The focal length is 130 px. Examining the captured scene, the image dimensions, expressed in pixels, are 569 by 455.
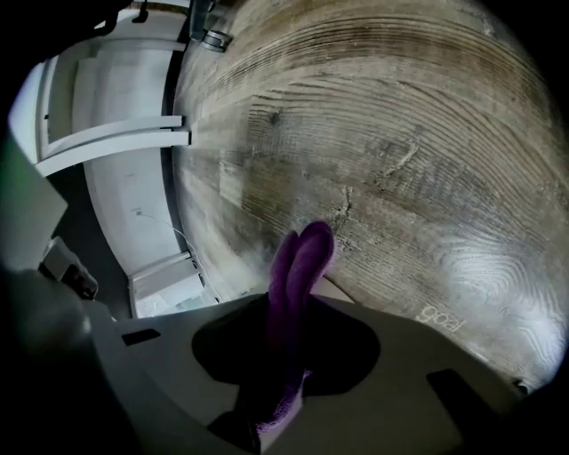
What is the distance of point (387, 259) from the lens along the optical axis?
0.107 m

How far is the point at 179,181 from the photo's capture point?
74.3 centimetres

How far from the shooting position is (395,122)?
0.070 metres

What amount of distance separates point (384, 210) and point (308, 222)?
0.269 feet

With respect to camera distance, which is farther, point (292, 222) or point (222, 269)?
point (222, 269)

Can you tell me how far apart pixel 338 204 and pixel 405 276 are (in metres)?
0.095

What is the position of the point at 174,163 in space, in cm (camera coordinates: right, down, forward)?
(-84.8, -49.8, 77.7)

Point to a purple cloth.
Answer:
[299,267]

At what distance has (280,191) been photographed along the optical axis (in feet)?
0.561

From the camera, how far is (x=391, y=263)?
0.343 feet

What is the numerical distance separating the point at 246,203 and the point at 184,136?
452 millimetres

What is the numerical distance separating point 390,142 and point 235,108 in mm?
252

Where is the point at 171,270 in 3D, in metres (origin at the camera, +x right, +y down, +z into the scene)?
(-1.186, 0.424, 1.088)

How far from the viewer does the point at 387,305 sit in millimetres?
115

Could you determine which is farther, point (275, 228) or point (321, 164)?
point (275, 228)

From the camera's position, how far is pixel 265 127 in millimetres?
156

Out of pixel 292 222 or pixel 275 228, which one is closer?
pixel 292 222

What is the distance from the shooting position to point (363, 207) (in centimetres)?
11.1
